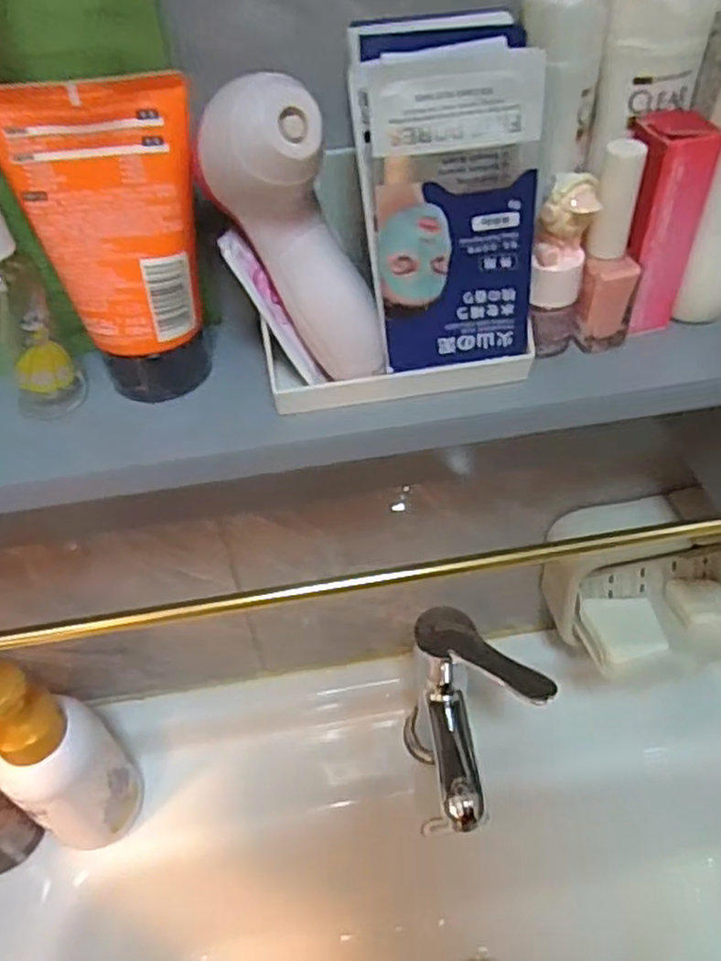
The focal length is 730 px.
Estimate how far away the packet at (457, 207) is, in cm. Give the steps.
Opposite edges: (453, 50), (465, 364)
Physical span: about 12.5 cm
Span in pixels = sqrt((465 - 453)^2 + (364 - 50)^2) = 314 px
Distance = focal length * physical span / span in pixels = 730 * 12.5 / 314 = 29.1 cm
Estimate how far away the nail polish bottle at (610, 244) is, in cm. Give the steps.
Opposite edges: (629, 137), (601, 350)
Physical span: about 9.4 cm
Span in pixels = sqrt((629 - 601)^2 + (350 - 137)^2) = 215 px
Distance = focal length * physical span / span in pixels = 730 * 9.4 / 215 = 31.9 cm
